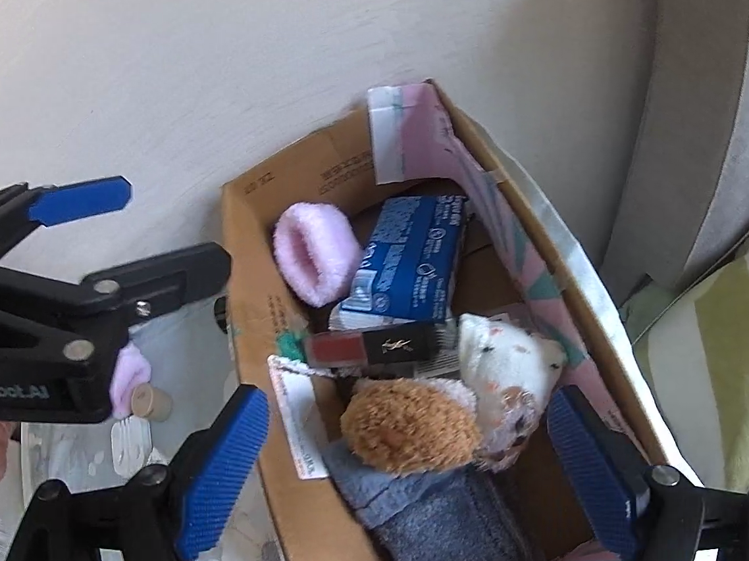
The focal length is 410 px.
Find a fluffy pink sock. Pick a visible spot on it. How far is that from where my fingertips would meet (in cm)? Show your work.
Where the fingertips would meet: at (409, 390), depth ≈ 12.9 cm
Fluffy pink sock: at (315, 250), depth ≈ 24.8 cm
Forward = object depth - fingertip depth = 24.8 - 12.9 = 11.9 cm
Right of the fingertips ≈ -5.7 cm
Down from the fingertips ≈ -5.4 cm
Straight-line distance = √(forward² + right² + down²) = √(11.9² + (-5.7)² + (-5.4)²) = 14.3 cm
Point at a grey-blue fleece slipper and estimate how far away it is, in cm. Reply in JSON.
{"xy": [444, 529], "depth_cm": 15.8}
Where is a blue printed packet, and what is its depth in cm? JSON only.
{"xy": [404, 260], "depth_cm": 23.6}
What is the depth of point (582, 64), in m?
0.262
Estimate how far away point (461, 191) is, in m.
0.282
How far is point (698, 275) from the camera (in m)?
0.345
